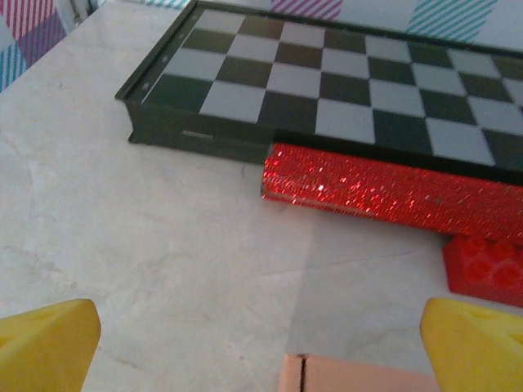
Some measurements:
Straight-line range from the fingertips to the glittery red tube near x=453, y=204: 15.4 centimeters.
